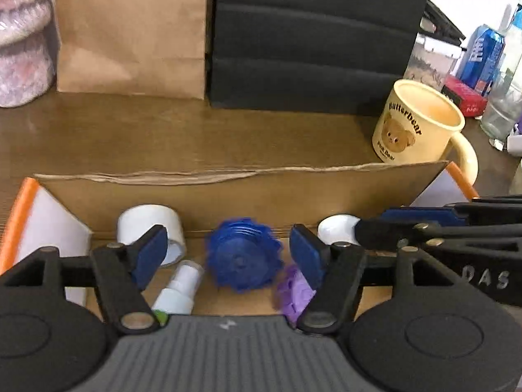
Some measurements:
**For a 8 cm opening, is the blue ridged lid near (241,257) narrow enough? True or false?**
true

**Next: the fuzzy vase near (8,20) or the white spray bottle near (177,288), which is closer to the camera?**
It's the white spray bottle.

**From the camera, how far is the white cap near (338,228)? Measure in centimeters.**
It's roughly 22.6 cm from the lens.

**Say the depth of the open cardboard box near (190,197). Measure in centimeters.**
About 20.4 cm from the camera.

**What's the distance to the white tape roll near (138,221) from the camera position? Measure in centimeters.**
Somewhere near 18.9 cm.

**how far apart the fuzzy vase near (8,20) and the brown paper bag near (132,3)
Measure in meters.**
Roughly 0.156 m.

